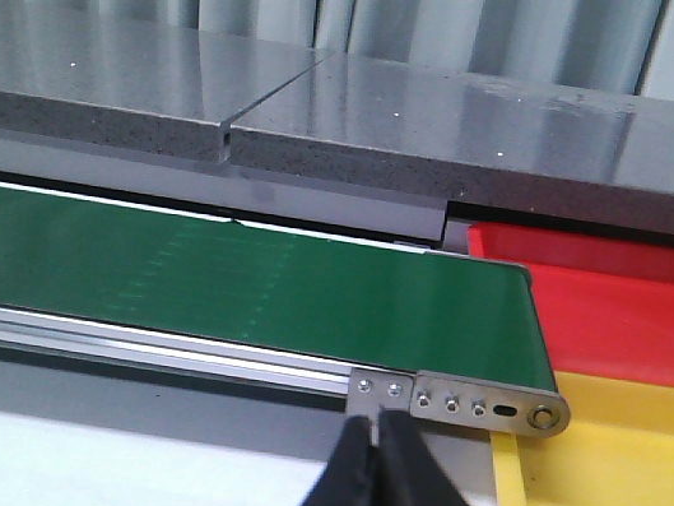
From the wrist camera's view, if the gripper slides right, is it moving toward or away from the green conveyor belt @ 49,254? away from
Suppose two copies of the green conveyor belt @ 49,254 slid sideways at the same speed in opposite directions. Which way, left or right, is the one that exits the photo first going? left
